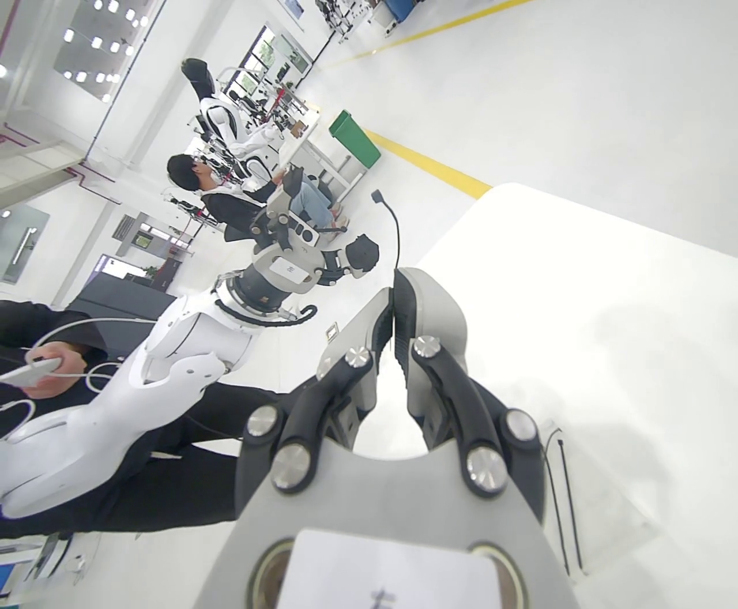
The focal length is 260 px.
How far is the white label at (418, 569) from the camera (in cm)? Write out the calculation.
True span ≈ 3.5 cm
Edges: (287, 569), (495, 569)
Span in pixels = 495 − 287 = 208 px
Distance = focal length × true span / span in pixels = 260 × 3.5 / 208 = 4.4 cm
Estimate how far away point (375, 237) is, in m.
1.927
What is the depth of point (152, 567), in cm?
180.5
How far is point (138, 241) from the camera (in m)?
5.000
